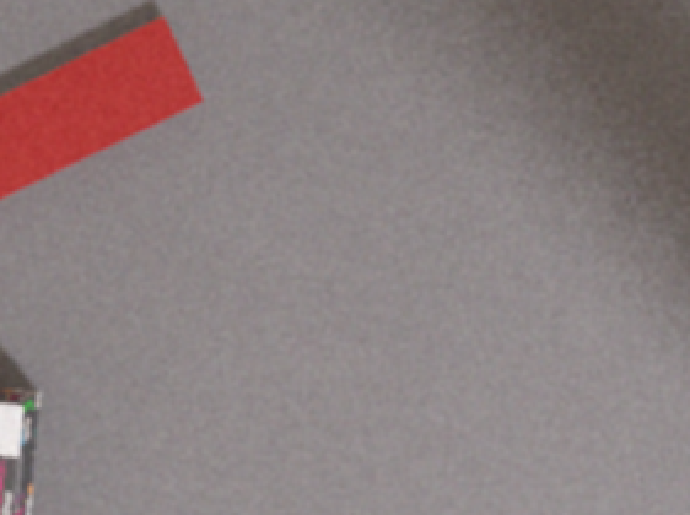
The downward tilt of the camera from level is 89°.
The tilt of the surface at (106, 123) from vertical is 89°.
